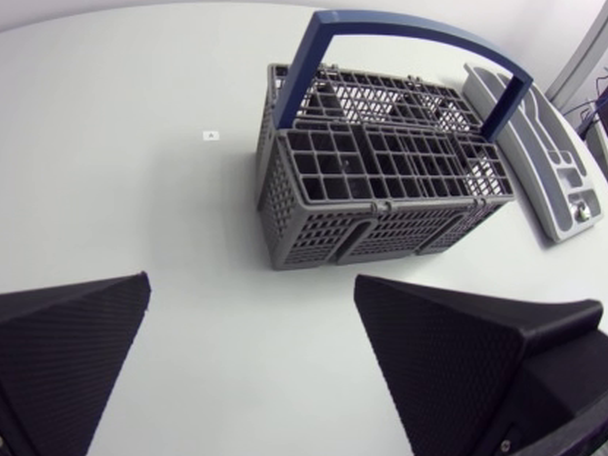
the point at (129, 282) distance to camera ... 9 cm.
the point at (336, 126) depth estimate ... 24 cm.
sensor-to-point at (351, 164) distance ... 24 cm.
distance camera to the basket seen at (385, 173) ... 25 cm.
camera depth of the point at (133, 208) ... 29 cm.
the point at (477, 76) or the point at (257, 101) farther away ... The point at (477, 76).
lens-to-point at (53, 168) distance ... 29 cm.
